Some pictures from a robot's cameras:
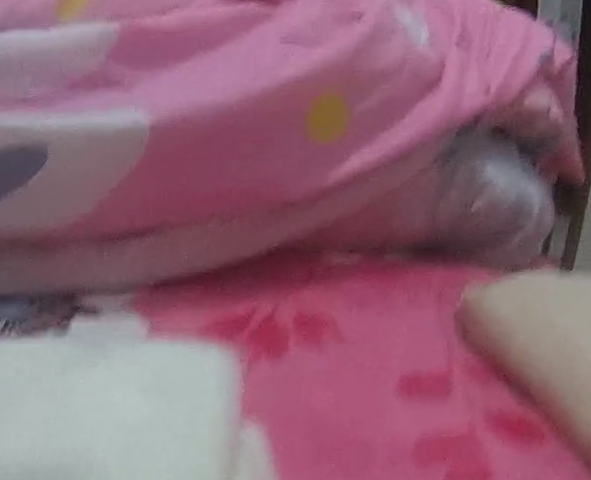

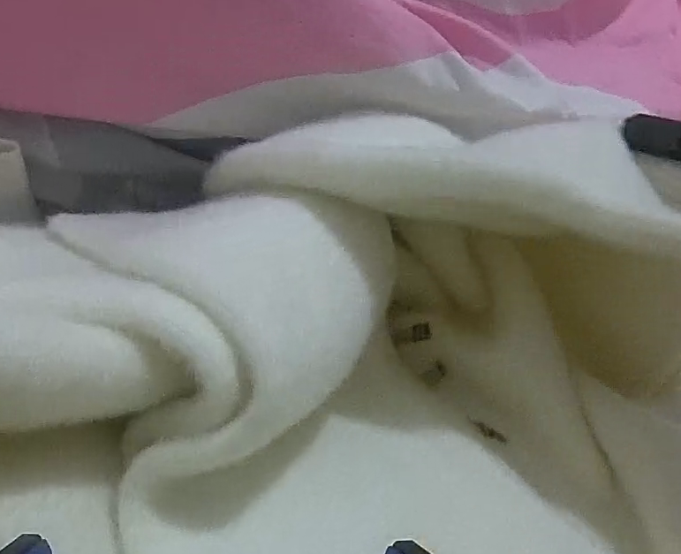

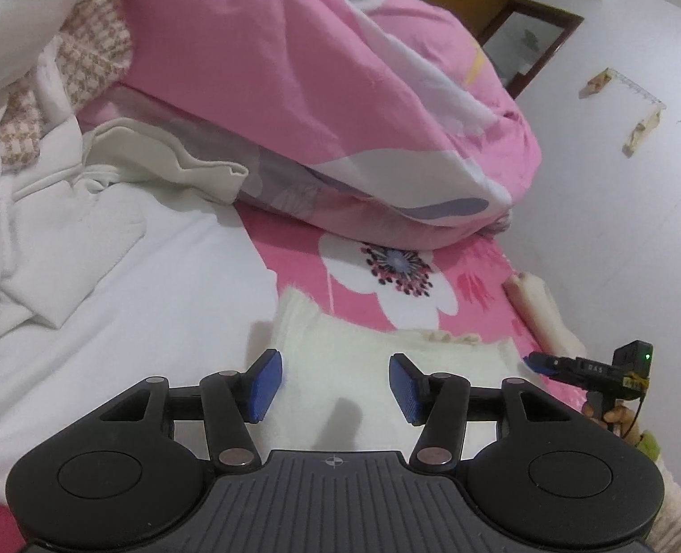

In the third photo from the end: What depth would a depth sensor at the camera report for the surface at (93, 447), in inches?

About 8.5 in from the camera.

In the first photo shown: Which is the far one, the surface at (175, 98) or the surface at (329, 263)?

That would be the surface at (329, 263).

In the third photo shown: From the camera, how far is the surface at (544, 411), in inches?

I'd estimate 2.9 in.

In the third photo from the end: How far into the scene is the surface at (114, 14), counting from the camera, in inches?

Depth: 22.3 in.

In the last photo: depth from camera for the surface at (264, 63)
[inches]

Its depth is about 7.6 in.

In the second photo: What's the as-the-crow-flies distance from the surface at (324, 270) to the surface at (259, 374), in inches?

Close to 1.8 in.

